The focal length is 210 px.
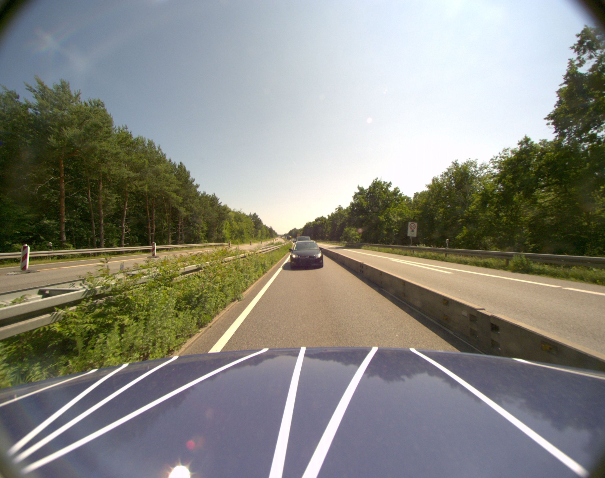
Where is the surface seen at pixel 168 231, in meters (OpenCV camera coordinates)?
(-22.83, -1.64, 35.86)

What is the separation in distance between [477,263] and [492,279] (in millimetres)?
3584

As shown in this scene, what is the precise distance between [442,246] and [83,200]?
141ft

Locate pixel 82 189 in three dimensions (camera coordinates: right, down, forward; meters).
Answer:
(-23.06, -5.36, 22.16)

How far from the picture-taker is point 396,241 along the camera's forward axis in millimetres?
38346

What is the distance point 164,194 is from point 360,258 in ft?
100

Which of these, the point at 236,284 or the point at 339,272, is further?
the point at 339,272

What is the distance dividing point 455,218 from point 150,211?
46.9 meters

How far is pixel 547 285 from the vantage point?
683 centimetres

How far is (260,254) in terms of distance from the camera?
12346mm

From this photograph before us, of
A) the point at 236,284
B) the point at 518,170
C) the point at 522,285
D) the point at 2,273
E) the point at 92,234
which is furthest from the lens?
the point at 92,234

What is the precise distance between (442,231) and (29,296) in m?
34.8

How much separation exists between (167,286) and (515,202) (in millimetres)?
29313

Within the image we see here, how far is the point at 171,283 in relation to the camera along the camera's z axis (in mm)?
3841

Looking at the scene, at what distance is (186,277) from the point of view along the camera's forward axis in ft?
16.3

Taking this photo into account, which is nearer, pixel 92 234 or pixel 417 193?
pixel 92 234

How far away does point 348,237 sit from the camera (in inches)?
2137

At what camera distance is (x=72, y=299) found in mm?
3231

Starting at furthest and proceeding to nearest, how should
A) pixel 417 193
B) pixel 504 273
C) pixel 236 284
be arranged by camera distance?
pixel 417 193 → pixel 504 273 → pixel 236 284

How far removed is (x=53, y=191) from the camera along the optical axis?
20.1 metres

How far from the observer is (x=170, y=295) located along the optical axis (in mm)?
4074

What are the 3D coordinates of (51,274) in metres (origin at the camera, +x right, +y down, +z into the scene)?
(-11.65, 1.51, 9.82)

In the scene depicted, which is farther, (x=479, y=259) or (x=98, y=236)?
(x=98, y=236)
